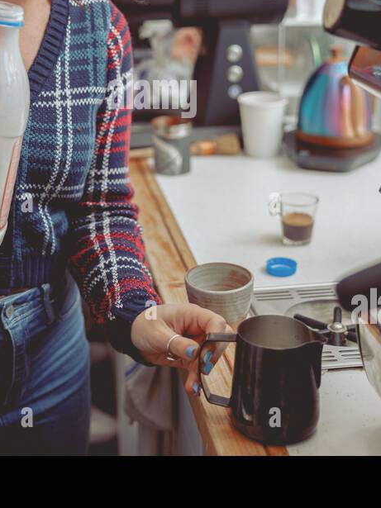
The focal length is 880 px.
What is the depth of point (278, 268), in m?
1.374
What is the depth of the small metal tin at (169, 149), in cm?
187.8
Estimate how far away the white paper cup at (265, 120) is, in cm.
198.1
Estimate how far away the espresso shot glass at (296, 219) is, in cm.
147.9
